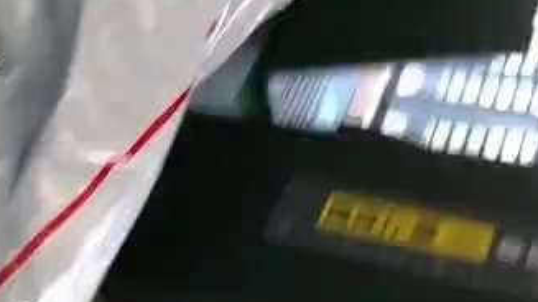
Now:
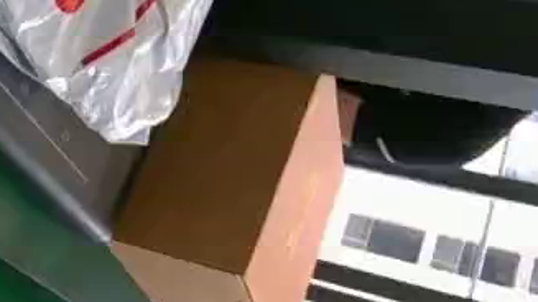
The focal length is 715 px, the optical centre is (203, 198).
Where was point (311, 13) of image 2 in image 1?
[248, 278]
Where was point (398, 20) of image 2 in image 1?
[346, 296]
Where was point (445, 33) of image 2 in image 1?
out of view
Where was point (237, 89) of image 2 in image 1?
out of view
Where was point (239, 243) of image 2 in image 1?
out of view
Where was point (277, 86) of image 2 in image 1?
out of view
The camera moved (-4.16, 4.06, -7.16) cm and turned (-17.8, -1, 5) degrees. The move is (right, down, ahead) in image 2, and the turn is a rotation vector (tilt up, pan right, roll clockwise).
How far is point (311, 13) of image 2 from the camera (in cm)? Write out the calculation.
Match in image 1: (248, 278)
Lens distortion: small
Corrected for the turn = (248, 278) rotated by (17.8, 1, -5) degrees = (258, 49)
Shift in x = 258 - 311 = -53 px
Pixels from centre = 258 - 203 = 55 px
Depth = (focal length * move right - pixels from centre * move ahead) / shift = (715 * (-4.16) - 55 * (-7.16)) / (-53) = (-2974.4 - (-393.8)) / (-53) = -2580.6 / (-53) = 48.7 cm
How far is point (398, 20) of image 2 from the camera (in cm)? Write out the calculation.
Match in image 1: (346, 296)
Lens distortion: small
Corrected for the turn = (346, 296) rotated by (17.8, 1, -5) degrees = (359, 59)
Shift in x = 359 - 398 = -39 px
Pixels from centre = 359 - 203 = 156 px
Depth = (focal length * move right - pixels from centre * move ahead) / shift = (715 * (-4.16) - 156 * (-7.16)) / (-39) = (-2974.4 - (-1116.96)) / (-39) = -1857.44 / (-39) = 47.6 cm
